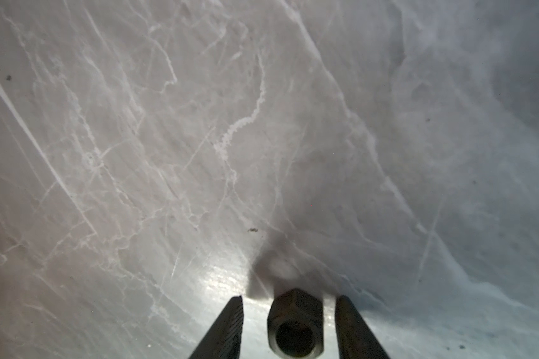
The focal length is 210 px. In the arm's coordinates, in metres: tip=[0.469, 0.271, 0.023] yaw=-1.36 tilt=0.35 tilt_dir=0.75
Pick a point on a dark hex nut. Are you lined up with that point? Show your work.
Dark hex nut: at (295, 327)
Spot straight below the gripper: (286, 308)
Error right in the image ≈ 0.005 m
Error up in the image ≈ -0.006 m
Image right, in the arm's axes = (cos(yaw), sin(yaw)) = (cos(-1.36), sin(-1.36)) = (0.209, -0.978)
Image up, in the arm's axes = (-sin(yaw), cos(yaw)) = (0.978, 0.209)
Move = error right * image right + error up * image up = 0.005 * (0.209, -0.978) + (-0.006) * (0.978, 0.209) = (-0.005, -0.006) m
Goal = tip + move = (0.469, 0.271) + (-0.005, -0.006) = (0.464, 0.265) m
Length of the move = sqrt((-0.005)^2 + (-0.006)^2) = 0.008 m
Lined up (within 0.02 m)? 0.008 < 0.02, so yes
